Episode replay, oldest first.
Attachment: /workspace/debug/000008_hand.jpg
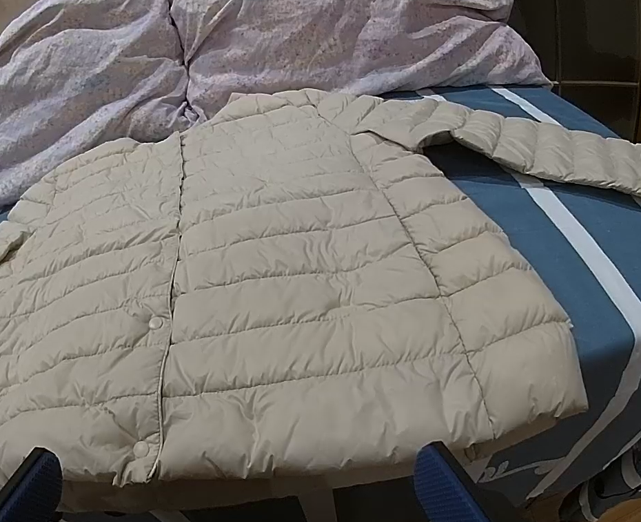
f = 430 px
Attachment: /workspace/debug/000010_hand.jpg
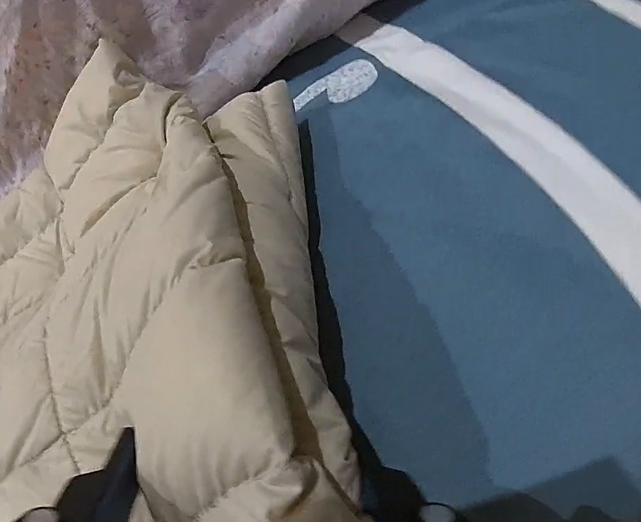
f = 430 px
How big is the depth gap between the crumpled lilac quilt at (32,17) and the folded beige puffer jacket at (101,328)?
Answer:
45mm
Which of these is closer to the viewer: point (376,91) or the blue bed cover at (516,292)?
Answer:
The blue bed cover at (516,292)
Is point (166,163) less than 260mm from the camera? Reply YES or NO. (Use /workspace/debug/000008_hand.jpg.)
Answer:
NO
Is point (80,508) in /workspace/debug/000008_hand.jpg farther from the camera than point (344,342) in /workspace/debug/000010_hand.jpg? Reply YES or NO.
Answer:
YES
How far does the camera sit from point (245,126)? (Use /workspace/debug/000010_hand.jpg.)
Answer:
173mm
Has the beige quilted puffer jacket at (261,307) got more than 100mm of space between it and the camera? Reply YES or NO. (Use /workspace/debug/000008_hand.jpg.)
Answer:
YES
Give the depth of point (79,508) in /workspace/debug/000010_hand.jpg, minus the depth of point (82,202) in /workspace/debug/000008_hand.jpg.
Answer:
-411mm
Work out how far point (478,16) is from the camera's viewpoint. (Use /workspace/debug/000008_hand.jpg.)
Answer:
593mm
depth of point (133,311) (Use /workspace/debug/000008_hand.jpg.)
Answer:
291mm
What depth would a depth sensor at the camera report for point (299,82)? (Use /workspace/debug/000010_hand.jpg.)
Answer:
236mm
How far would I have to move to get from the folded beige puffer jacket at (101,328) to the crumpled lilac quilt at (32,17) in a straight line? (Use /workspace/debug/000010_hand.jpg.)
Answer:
197mm
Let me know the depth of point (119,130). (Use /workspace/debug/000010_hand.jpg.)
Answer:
169mm
